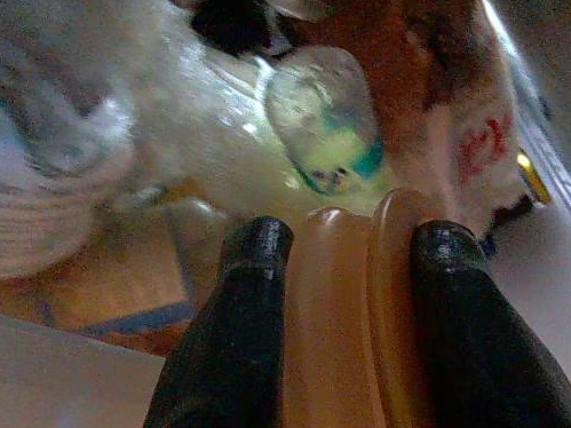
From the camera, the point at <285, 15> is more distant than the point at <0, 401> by 7.4 in.
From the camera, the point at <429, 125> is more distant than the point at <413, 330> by 8.3 in.
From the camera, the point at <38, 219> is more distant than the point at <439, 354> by 5.0 in.
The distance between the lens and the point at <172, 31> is 10.2 in.
